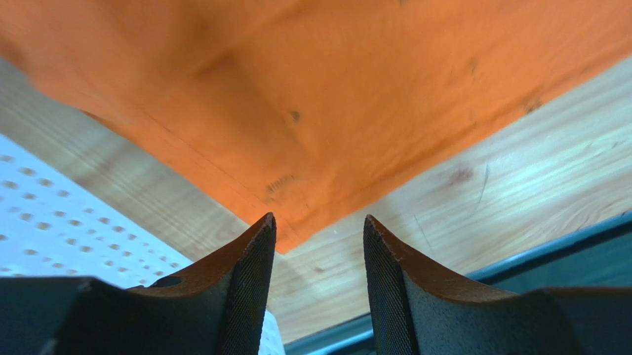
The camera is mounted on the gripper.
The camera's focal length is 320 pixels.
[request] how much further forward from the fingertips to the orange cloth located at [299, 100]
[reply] approx. 6.0 centimeters
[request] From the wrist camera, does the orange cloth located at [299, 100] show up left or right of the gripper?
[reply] left
